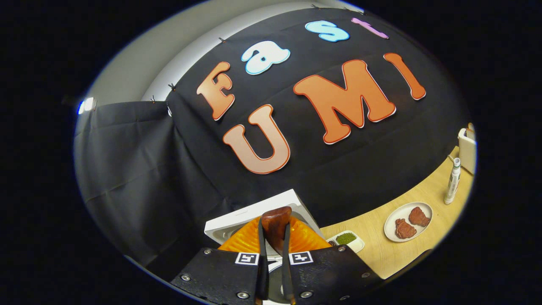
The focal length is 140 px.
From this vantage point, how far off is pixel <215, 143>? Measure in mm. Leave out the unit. 725
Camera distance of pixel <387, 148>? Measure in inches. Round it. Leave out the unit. 16
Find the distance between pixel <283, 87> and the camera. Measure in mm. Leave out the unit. 484
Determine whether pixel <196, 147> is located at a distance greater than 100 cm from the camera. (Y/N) N
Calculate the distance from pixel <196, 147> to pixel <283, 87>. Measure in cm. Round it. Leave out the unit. 64
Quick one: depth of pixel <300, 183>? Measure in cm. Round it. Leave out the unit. 60
